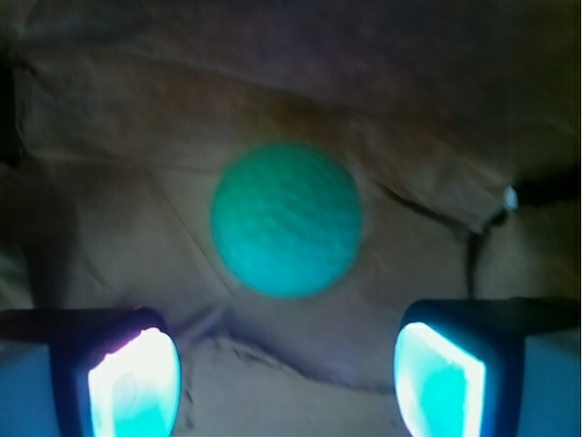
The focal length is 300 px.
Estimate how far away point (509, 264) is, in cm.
8.1
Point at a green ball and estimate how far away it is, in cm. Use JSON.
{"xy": [286, 220], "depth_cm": 6.5}
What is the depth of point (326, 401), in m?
0.089
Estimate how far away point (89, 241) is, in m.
0.093
